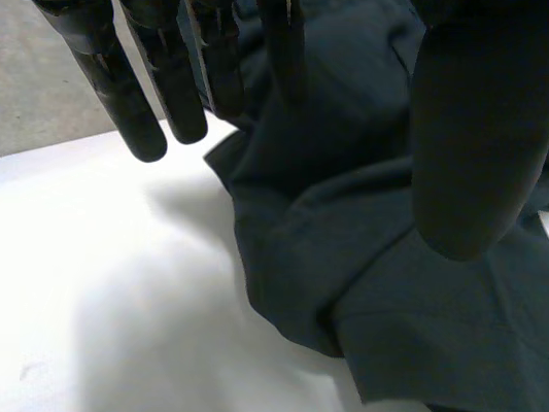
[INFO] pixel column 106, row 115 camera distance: 66cm
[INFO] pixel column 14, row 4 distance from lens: 55cm
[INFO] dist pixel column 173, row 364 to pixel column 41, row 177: 35cm
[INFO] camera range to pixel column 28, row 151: 61cm
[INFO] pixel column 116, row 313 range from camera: 33cm
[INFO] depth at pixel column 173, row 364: 29cm
